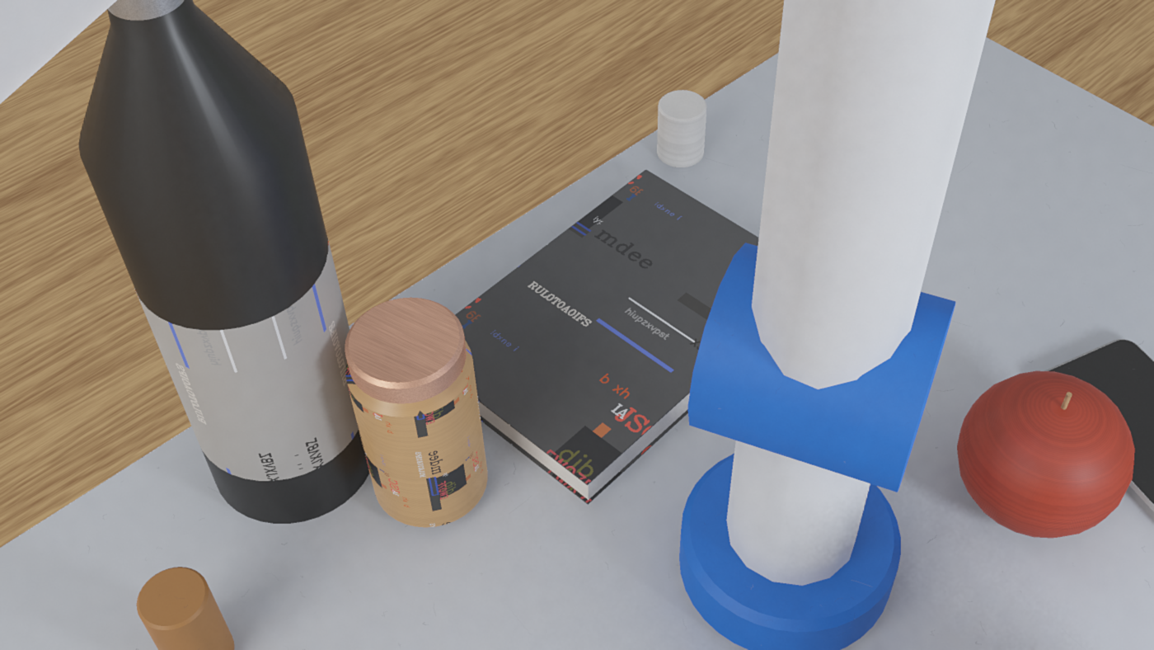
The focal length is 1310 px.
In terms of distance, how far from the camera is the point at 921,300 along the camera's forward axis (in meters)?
0.512

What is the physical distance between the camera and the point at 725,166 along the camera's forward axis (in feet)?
2.799

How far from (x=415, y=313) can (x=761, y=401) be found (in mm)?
185

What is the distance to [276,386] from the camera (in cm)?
60.0

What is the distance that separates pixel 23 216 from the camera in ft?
6.384

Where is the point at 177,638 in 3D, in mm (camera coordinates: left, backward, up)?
(180, -589, -141)

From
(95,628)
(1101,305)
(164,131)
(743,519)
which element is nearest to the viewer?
(164,131)

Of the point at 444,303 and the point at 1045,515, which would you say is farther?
the point at 444,303

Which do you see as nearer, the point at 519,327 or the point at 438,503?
the point at 438,503

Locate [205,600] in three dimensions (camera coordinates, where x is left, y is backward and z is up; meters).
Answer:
(0.168, -0.592, -0.124)

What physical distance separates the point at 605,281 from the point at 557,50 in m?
1.477

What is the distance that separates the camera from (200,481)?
70.1 centimetres

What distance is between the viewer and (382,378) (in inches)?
23.22

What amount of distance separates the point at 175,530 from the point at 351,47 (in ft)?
5.339

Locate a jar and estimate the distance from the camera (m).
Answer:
(417, 411), 0.600 m

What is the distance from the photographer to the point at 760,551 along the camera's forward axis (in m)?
0.602

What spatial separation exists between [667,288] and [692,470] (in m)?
0.116

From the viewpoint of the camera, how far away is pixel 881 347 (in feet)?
1.592
